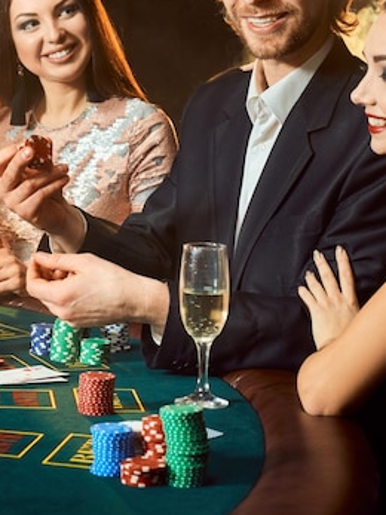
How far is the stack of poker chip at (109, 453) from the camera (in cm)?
138.6
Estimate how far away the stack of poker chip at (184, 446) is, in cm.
136.3
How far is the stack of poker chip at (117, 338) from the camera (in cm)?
218.0
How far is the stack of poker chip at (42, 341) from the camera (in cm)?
207.6
